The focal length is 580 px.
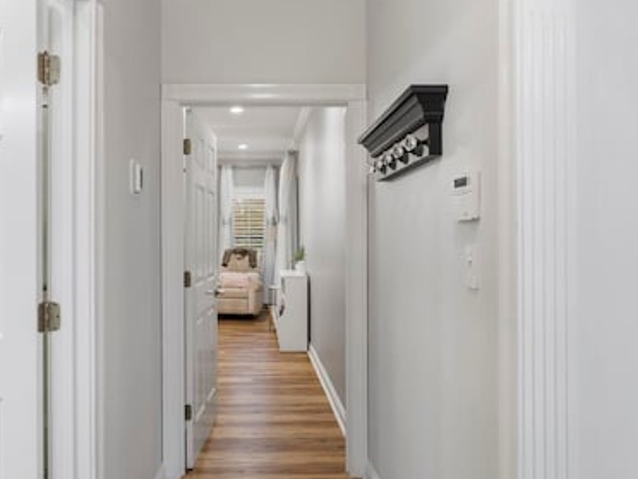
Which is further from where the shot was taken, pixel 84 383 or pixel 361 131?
pixel 361 131

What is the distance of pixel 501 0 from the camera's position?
135 cm

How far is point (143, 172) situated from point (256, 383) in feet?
9.62

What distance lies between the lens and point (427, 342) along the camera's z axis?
2.06 m

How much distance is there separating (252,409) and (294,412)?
0.31 meters

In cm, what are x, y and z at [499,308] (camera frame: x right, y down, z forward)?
(42, 16, 140)

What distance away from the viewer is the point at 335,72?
3180 millimetres

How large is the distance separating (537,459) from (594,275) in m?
0.42

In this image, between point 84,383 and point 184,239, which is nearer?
point 84,383

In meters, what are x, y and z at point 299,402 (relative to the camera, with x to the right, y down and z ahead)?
(-0.17, 1.26, 4.55)

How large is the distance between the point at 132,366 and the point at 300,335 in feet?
13.7

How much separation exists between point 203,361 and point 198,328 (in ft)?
0.96

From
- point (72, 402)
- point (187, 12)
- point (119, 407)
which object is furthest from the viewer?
point (187, 12)

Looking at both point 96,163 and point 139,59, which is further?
point 139,59

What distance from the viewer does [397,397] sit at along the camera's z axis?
254cm

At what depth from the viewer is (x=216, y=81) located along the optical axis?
10.1 feet

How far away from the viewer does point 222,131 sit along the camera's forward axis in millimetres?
7103

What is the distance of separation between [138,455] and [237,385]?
2.58 meters

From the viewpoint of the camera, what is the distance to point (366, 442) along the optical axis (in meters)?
3.22

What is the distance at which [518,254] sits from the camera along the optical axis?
131 centimetres

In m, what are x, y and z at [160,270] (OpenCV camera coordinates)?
(-0.85, 0.17, 3.03)

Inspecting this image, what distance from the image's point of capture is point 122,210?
212cm

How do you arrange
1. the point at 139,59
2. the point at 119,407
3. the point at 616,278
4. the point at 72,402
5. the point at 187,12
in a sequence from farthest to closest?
the point at 187,12
the point at 139,59
the point at 119,407
the point at 72,402
the point at 616,278
